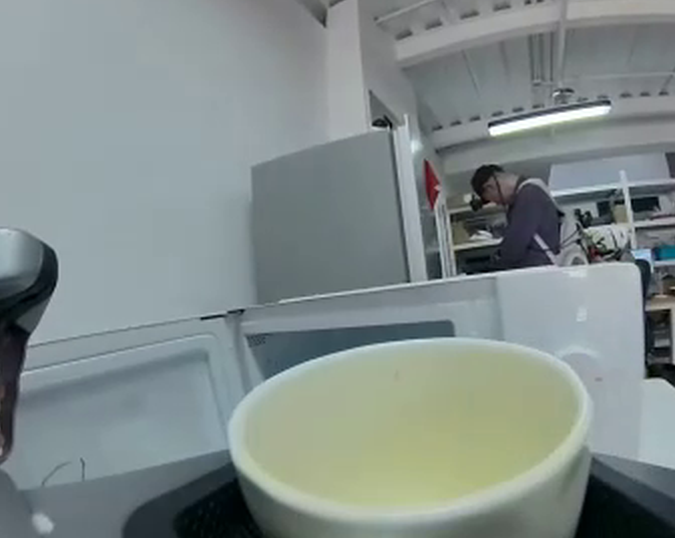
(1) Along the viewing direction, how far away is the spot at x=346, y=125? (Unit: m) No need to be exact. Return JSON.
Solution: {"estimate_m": 1.51}
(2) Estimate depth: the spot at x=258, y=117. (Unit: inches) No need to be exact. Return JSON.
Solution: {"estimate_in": 47}
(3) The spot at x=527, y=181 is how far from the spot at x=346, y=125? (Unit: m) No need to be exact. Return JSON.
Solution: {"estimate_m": 0.92}
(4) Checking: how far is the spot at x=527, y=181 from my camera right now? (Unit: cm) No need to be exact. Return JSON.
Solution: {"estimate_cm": 115}
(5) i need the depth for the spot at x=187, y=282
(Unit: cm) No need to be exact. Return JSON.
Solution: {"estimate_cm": 88}
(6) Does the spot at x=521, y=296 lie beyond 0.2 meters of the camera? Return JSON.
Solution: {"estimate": false}
